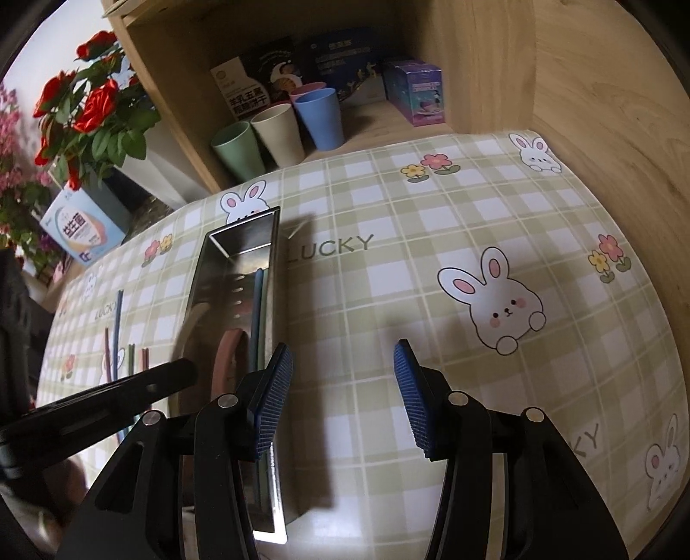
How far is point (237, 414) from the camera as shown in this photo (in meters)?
0.071

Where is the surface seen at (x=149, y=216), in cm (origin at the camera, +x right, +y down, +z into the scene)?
(-47.7, -17.6, 52.6)

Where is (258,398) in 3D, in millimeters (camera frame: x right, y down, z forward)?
(-27, 37, 80)

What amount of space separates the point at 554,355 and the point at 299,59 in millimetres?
603

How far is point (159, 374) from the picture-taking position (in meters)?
0.123

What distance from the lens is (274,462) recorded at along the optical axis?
13.3cm

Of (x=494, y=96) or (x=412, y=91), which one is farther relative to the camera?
(x=412, y=91)

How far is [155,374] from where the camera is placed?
120 mm

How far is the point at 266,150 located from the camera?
418 millimetres

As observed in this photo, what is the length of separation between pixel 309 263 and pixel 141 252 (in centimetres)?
35.8

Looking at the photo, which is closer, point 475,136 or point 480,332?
point 480,332

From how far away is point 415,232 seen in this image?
25.3cm

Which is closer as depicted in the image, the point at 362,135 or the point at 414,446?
the point at 414,446

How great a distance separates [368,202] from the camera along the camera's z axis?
0.959 feet

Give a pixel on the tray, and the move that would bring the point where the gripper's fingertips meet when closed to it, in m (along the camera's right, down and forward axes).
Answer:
[272,301], offset (-0.053, -0.025, 0.069)

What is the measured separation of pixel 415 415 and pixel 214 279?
9.82 inches

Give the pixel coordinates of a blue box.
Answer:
(84, 228)

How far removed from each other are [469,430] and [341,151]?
451mm

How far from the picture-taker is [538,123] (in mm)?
284
